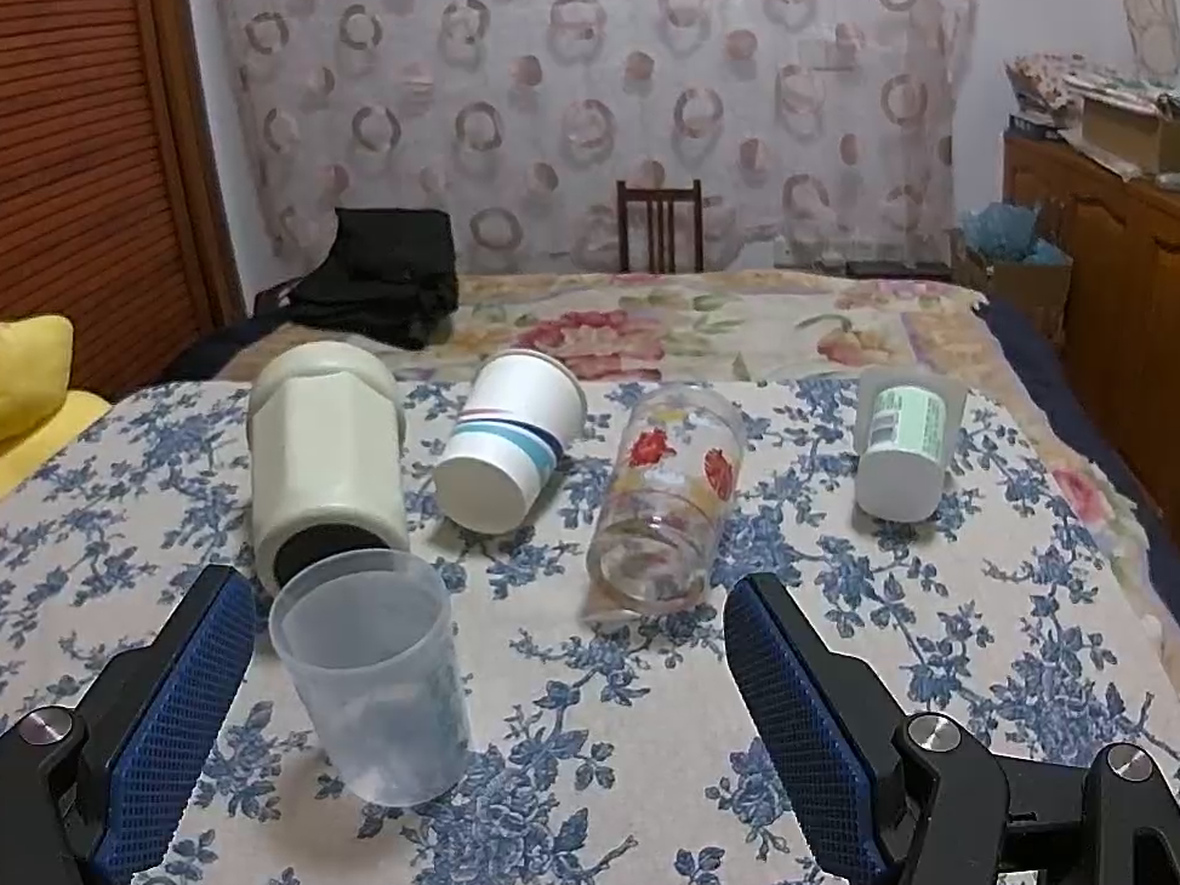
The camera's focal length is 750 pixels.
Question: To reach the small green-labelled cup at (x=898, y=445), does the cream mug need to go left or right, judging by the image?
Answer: right

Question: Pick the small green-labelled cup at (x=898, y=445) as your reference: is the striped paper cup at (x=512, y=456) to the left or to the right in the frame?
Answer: left

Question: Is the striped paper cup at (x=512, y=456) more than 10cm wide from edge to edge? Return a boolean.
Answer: false

